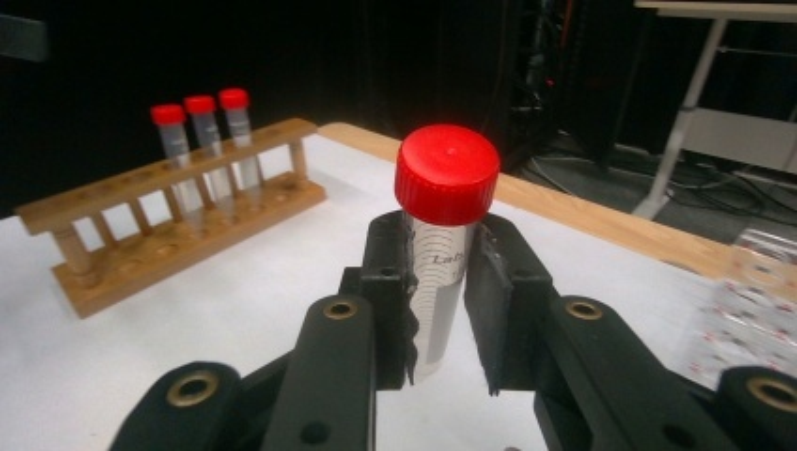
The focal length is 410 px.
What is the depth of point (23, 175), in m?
0.886
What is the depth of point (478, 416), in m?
0.237
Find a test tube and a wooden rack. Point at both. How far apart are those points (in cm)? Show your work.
Test tube: at (450, 164), depth ≈ 6.8 cm
Wooden rack: at (100, 275), depth ≈ 32.8 cm
Gap in the image plane ≈ 25.5 cm
Depth gap = 32.8 − 6.8 = 26.0 cm
Straight-line distance = √(gap in the image plane² + depth gap²) = √(25.5² + 26.0²) = 36.4 cm
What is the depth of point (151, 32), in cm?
100.2
